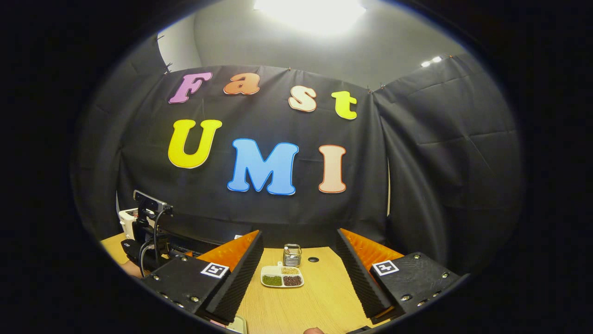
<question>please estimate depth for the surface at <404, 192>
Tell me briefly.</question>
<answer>Approximately 72.2 centimeters.</answer>
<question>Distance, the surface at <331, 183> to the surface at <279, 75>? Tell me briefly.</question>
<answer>86.2 centimeters or so.</answer>
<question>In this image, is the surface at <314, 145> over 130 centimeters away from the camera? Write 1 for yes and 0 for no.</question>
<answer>0</answer>
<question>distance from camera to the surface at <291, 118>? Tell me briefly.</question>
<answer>77.2 centimeters.</answer>
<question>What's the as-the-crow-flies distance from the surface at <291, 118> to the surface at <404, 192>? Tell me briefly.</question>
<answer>Around 83.4 centimeters.</answer>
